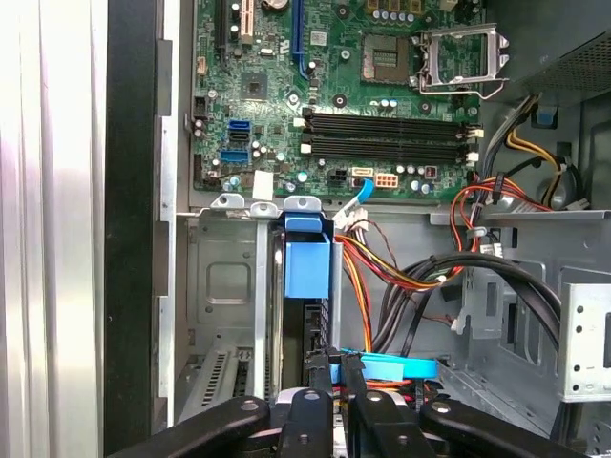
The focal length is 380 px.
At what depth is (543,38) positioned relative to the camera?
0.27 m

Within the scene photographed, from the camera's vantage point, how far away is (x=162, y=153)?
15.9 centimetres

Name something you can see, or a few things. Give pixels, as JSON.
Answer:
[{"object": "flat blue cable", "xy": [396, 364]}]

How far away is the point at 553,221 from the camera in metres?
0.24

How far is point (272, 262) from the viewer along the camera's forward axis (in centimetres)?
18.8

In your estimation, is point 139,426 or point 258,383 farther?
point 258,383

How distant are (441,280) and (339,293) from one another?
13.1cm

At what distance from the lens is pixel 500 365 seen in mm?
294

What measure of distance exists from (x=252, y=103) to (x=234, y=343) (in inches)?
8.05

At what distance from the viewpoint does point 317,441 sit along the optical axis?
0.09 metres

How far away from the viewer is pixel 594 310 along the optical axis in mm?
189

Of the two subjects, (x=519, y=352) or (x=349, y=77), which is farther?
(x=519, y=352)

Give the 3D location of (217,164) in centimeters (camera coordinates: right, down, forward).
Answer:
(-7.1, -5.6, 30.3)

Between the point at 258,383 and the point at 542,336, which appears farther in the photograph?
the point at 542,336

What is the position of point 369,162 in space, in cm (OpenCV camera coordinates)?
(5.5, -6.0, 32.0)

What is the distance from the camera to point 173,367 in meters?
0.16

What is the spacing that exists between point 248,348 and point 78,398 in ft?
0.49

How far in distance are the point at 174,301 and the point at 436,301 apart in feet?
0.85
